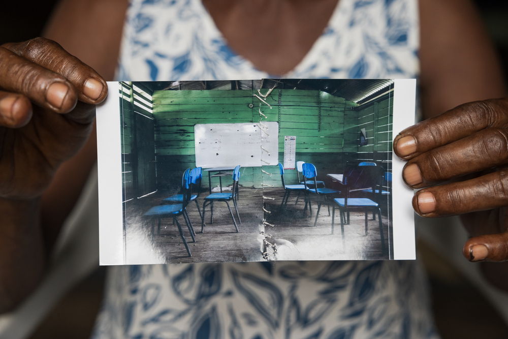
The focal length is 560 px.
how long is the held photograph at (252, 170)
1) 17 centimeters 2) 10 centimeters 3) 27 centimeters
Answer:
1
